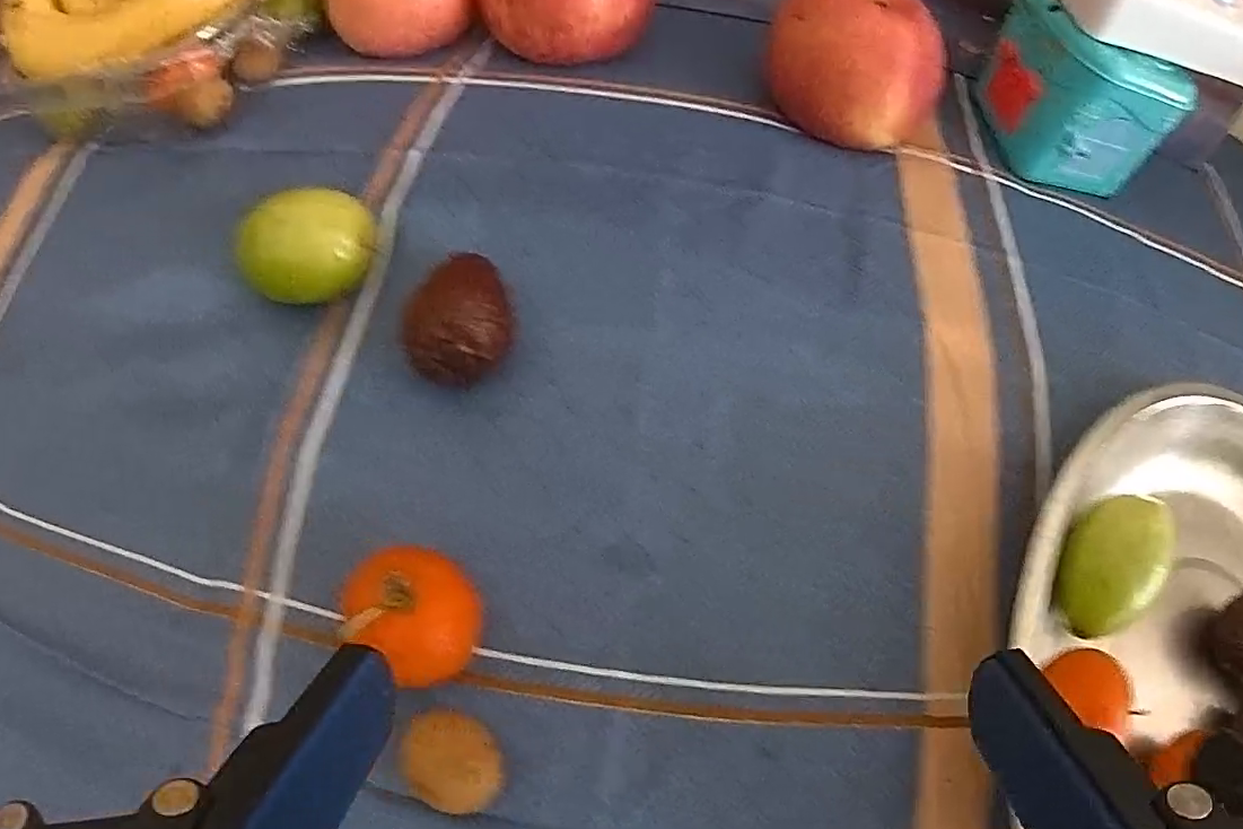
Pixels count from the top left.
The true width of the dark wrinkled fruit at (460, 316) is 0.036m.
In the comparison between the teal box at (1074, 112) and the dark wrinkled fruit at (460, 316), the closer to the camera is the dark wrinkled fruit.
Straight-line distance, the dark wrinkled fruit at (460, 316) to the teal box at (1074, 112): 0.256m.
